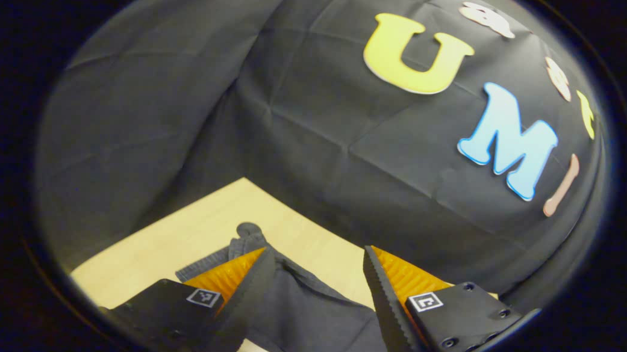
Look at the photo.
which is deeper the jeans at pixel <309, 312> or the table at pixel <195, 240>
the table
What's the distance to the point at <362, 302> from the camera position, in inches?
13 in
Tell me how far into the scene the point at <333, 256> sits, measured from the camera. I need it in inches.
18 in
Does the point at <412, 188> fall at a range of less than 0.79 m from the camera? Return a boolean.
true
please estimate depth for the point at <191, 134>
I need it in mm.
834 mm
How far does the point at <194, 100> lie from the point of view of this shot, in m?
0.71 m
